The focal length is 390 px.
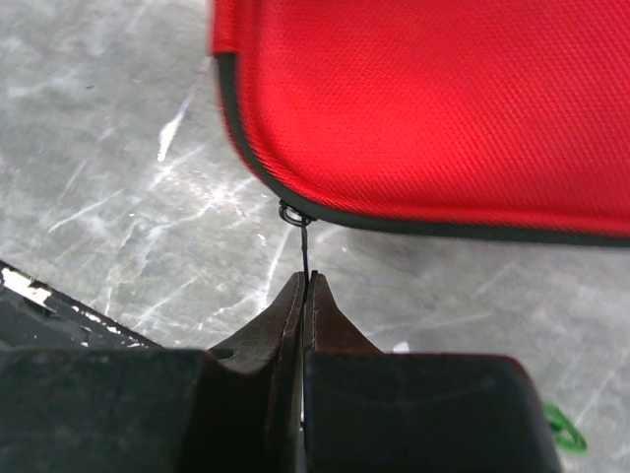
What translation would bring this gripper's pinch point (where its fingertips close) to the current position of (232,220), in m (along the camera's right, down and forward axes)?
(-0.044, -0.026, 0.066)

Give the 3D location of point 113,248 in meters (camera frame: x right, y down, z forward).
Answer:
(-0.120, 0.008, 0.221)

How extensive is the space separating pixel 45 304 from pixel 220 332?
4.17 inches

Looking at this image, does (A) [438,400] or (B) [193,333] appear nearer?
(A) [438,400]

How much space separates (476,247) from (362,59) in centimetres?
13.3

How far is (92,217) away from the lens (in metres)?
0.218

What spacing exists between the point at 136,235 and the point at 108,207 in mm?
21

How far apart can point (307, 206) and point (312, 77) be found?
0.135ft

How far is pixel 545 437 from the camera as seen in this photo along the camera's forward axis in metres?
0.030

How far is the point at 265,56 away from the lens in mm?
122

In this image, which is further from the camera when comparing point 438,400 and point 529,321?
point 529,321

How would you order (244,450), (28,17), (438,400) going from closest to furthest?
(438,400), (244,450), (28,17)

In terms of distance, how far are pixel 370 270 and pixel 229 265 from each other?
80 mm

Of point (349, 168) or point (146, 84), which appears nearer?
point (349, 168)

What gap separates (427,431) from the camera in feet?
0.097

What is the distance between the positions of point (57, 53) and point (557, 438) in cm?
33.9

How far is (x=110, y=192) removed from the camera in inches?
8.46

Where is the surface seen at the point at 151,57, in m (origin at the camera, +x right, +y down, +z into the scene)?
(-0.089, -0.092, 0.200)

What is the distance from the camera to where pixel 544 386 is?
8.98 inches

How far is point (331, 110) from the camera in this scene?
0.122 m

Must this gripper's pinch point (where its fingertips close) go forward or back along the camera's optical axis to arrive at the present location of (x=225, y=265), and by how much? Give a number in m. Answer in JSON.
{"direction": "forward", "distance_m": 0.071}

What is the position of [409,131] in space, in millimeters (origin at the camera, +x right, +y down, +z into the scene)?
(27, -32, 121)

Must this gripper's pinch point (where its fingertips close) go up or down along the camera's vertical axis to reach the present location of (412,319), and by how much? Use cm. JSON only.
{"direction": "down", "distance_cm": 3.1}

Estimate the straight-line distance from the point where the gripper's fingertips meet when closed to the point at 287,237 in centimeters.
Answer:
7.0

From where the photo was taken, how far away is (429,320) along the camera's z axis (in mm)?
222

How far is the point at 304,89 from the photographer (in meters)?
0.122

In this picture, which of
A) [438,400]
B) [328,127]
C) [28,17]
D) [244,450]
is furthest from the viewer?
[28,17]
